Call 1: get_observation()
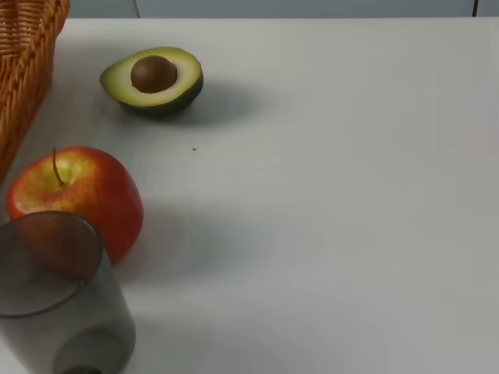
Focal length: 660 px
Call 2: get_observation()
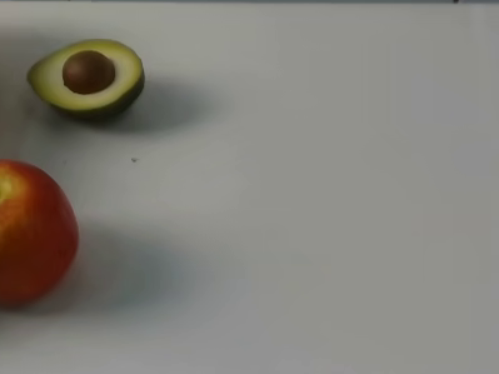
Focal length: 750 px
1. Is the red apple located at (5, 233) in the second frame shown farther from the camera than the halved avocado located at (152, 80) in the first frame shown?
no
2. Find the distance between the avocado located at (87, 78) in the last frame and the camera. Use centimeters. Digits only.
53.4
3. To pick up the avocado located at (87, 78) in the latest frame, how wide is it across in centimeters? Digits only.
8.2
